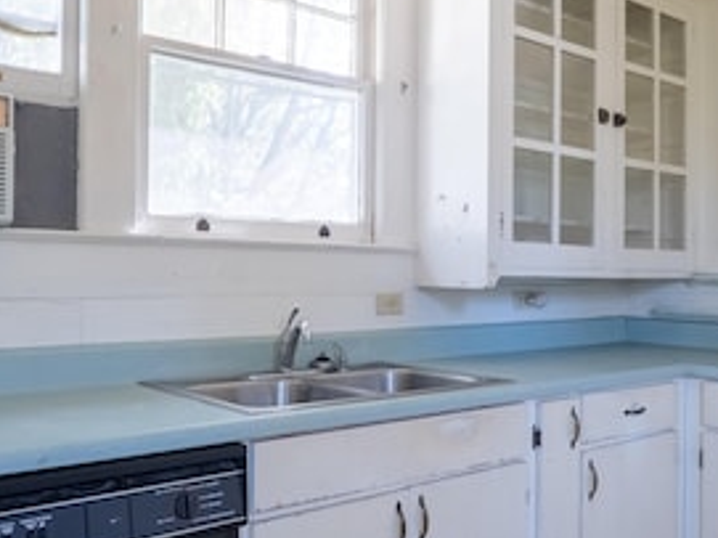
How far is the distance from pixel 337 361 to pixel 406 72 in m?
1.00

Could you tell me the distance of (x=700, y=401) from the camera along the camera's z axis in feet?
8.18

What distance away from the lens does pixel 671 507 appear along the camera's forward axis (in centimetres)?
247

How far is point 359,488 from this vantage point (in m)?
1.67

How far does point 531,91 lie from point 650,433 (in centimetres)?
116

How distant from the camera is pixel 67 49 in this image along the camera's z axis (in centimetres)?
186

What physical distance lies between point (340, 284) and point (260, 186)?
390 mm

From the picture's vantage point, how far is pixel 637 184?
2.94 metres

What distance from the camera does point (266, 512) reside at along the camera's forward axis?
151 centimetres

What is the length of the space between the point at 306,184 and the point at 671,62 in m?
1.68

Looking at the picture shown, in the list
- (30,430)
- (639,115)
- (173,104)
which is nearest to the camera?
(30,430)

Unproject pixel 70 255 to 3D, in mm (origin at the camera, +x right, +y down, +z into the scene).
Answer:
(-708, -33, 1817)

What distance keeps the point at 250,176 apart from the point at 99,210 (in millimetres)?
500

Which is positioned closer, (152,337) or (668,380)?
(152,337)

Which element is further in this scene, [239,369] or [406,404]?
[239,369]

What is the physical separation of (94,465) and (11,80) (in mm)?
992

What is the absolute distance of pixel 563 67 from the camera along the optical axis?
259 centimetres

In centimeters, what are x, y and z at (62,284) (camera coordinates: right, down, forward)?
(-72, 4, 181)

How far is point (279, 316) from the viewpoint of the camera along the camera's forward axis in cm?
220

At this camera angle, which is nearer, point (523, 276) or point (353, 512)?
point (353, 512)

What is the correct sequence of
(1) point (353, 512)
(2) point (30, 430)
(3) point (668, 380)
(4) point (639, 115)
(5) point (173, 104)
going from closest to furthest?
1. (2) point (30, 430)
2. (1) point (353, 512)
3. (5) point (173, 104)
4. (3) point (668, 380)
5. (4) point (639, 115)

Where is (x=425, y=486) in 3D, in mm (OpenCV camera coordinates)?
(154, 515, 1797)

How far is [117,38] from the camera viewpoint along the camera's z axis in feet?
6.23
